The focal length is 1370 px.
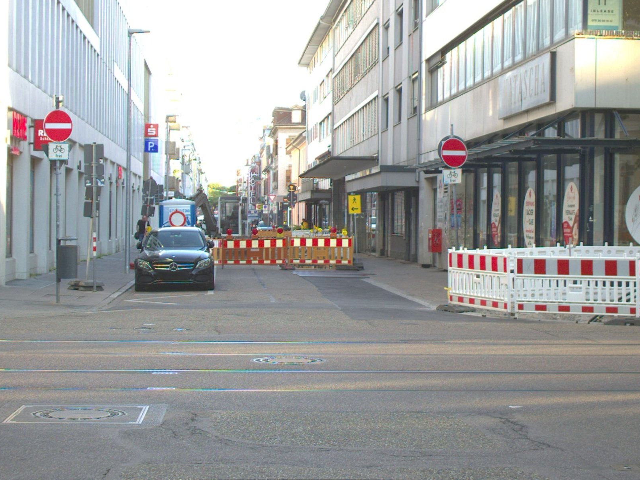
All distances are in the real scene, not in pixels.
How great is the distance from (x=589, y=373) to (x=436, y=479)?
21.8ft

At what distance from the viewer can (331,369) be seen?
47.8 feet

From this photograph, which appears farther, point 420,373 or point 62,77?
point 62,77

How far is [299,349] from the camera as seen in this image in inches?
677

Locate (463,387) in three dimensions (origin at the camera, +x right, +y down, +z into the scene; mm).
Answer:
(1378, 1417, 13255)

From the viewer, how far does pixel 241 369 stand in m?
14.5

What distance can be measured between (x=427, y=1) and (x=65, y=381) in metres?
37.9

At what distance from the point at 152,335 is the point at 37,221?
1406 cm

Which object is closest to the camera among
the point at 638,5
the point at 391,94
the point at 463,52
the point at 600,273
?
the point at 600,273

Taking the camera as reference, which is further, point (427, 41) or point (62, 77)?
point (427, 41)

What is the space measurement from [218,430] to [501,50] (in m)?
26.5

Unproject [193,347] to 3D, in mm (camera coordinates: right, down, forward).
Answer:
(-1583, 1324, 17045)

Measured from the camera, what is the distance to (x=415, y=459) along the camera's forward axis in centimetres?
912

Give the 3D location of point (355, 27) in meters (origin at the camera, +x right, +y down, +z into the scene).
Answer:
(1.98, -11.93, 77.52)

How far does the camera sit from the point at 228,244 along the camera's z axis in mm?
45376

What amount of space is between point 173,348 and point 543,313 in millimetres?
7697

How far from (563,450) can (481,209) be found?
101 feet

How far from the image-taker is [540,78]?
29657mm

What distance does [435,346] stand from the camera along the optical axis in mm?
17410

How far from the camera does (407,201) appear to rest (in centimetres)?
5399

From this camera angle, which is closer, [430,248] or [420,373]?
[420,373]

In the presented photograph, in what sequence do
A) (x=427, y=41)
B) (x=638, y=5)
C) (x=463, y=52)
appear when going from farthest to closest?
(x=427, y=41)
(x=463, y=52)
(x=638, y=5)

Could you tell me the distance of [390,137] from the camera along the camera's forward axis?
5999 cm
